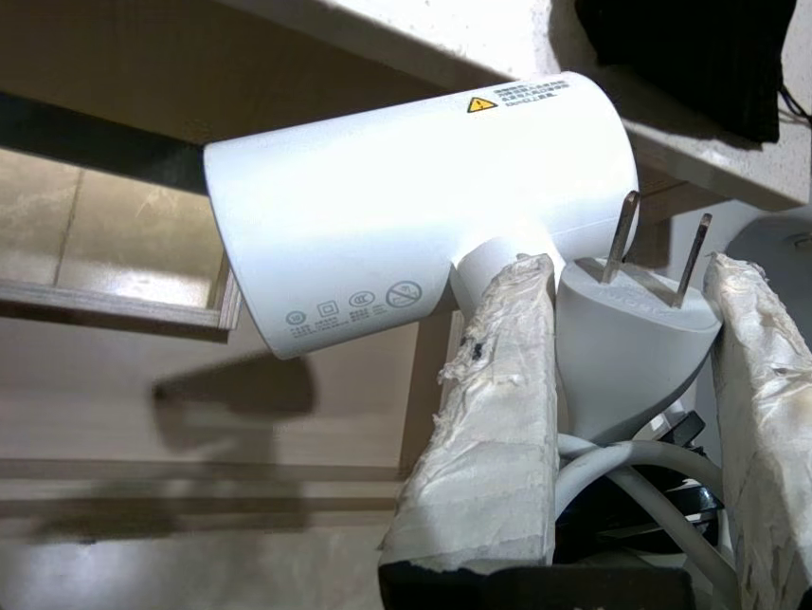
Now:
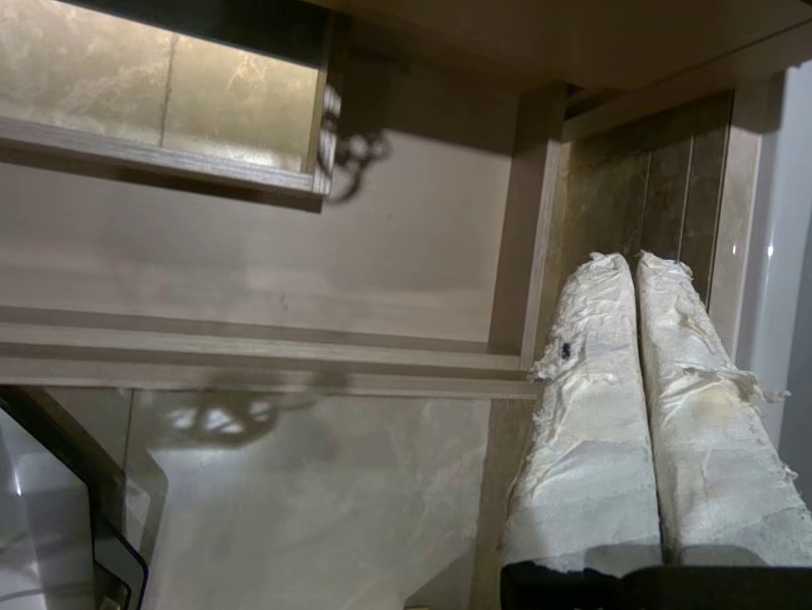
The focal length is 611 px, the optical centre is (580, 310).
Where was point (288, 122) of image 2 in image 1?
[199, 247]
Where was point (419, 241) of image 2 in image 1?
[328, 367]
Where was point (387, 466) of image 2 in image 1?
[288, 601]
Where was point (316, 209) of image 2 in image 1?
[222, 339]
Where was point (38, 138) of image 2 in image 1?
out of view
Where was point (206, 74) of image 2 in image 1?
[114, 201]
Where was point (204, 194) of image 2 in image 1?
[101, 328]
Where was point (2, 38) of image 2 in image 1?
out of view
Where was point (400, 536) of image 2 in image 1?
out of view
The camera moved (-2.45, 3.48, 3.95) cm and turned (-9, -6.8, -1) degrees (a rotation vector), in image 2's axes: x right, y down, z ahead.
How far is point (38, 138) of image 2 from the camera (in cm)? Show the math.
Same point in image 1: out of view, so can't triangulate
Depth ≈ 54.3 cm
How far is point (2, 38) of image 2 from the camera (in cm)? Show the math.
Same point in image 1: out of view, so can't triangulate
Depth ≈ 80.8 cm
